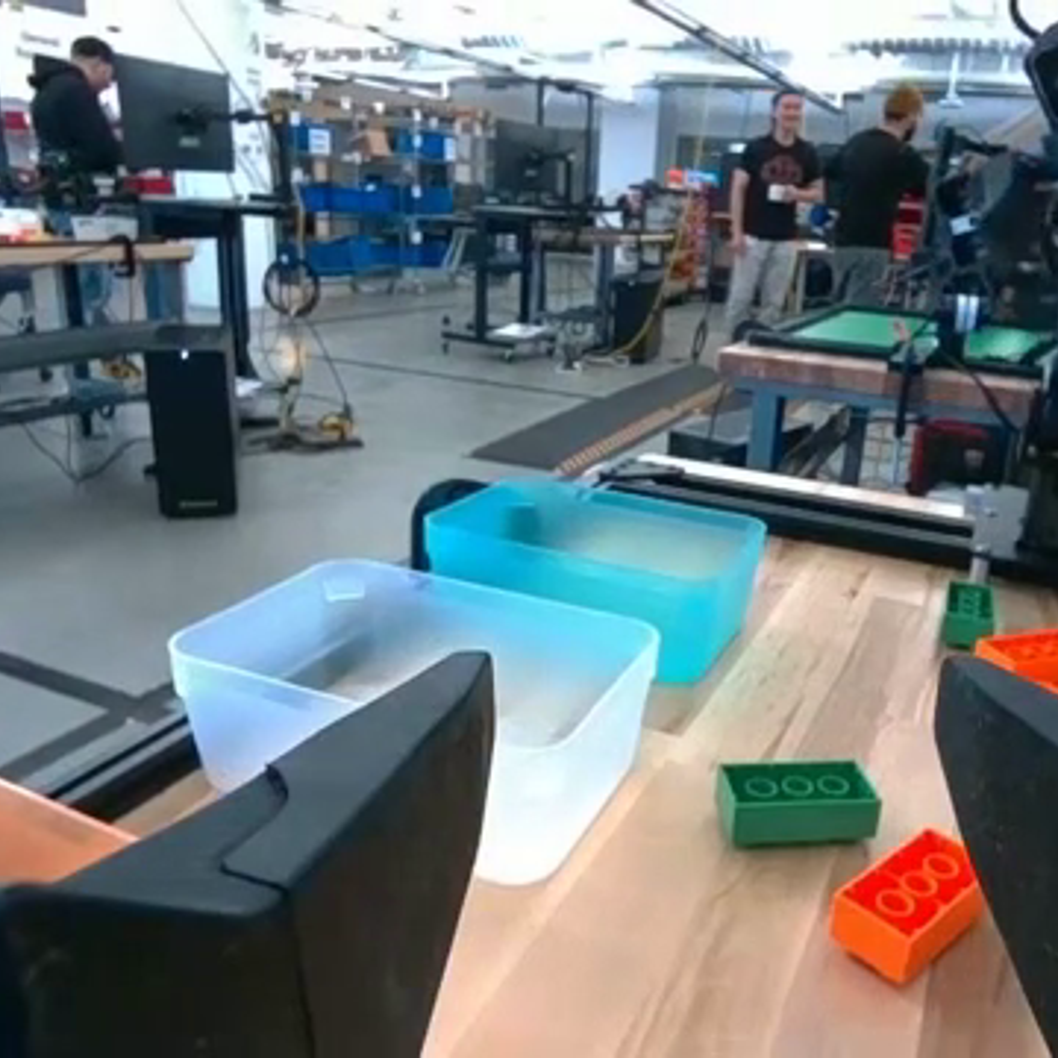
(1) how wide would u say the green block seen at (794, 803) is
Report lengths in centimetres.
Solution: Approximately 3.3 centimetres.
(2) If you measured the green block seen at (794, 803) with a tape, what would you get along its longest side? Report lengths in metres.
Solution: 0.067 metres, roughly.
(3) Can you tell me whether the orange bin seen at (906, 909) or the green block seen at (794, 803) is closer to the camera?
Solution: Going with the orange bin.
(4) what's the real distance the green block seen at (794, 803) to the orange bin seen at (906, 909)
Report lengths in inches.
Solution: Estimated: 2.7 inches.
